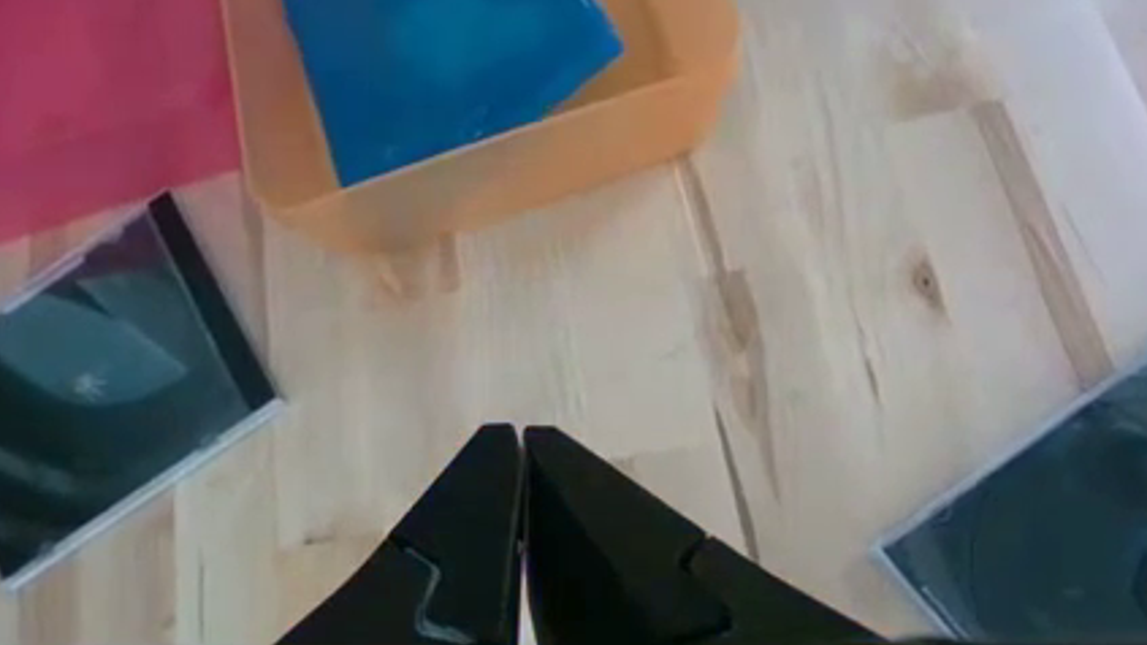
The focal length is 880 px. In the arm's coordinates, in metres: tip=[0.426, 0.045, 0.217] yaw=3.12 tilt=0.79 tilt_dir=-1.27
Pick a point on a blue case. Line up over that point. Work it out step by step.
Blue case: at (451, 28)
Where the gripper would land: (677, 602)
Offset right in the picture ≈ -0.064 m
Offset up in the picture ≈ 0.215 m
Picture right, in the arm's axes = (cos(yaw), sin(yaw)) = (cos(3.12), sin(3.12)) = (-1.000, 0.022)
Picture up, in the arm's axes = (-sin(yaw), cos(yaw)) = (-0.022, -1.000)
Move = offset right · picture right + offset up · picture up = -0.064 · (-1.000, 0.022) + 0.215 · (-0.022, -1.000) = (0.059, -0.216) m
Target = tip + move = (0.426, 0.045) + (0.059, -0.216) = (0.485, -0.171) m
Length of the move = √(0.059² + (-0.216)²) = 0.224 m
Already lined up (within 0.02 m)? 0.224 ≥ 0.02, so no
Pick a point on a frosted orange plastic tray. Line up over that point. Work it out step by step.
Frosted orange plastic tray: at (638, 115)
Where the gripper would land: (677, 602)
Offset right in the picture ≈ 0.004 m
Offset up in the picture ≈ 0.163 m
Picture right, in the arm's axes = (cos(yaw), sin(yaw)) = (cos(3.12), sin(3.12)) = (-1.000, 0.022)
Picture up, in the arm's axes = (-sin(yaw), cos(yaw)) = (-0.022, -1.000)
Move = offset right · picture right + offset up · picture up = 0.004 · (-1.000, 0.022) + 0.163 · (-0.022, -1.000) = (-0.008, -0.163) m
Target = tip + move = (0.426, 0.045) + (-0.008, -0.163) = (0.418, -0.118) m
Length of the move = √((-0.008)² + (-0.163)²) = 0.163 m
Already lined up (within 0.02 m)? 0.163 ≥ 0.02, so no
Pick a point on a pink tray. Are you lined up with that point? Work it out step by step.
Pink tray: at (42, 85)
Where the gripper would land: (677, 602)
Offset right in the picture ≈ -0.305 m
Offset up in the picture ≈ 0.266 m
Picture right, in the arm's axes = (cos(yaw), sin(yaw)) = (cos(3.12), sin(3.12)) = (-1.000, 0.022)
Picture up, in the arm's axes = (-sin(yaw), cos(yaw)) = (-0.022, -1.000)
Move = offset right · picture right + offset up · picture up = -0.305 · (-1.000, 0.022) + 0.266 · (-0.022, -1.000) = (0.299, -0.273) m
Target = tip + move = (0.426, 0.045) + (0.299, -0.273) = (0.725, -0.228) m
Length of the move = √(0.299² + (-0.273)²) = 0.405 m
Lined up (within 0.02 m)? 0.405 ≥ 0.02, so no
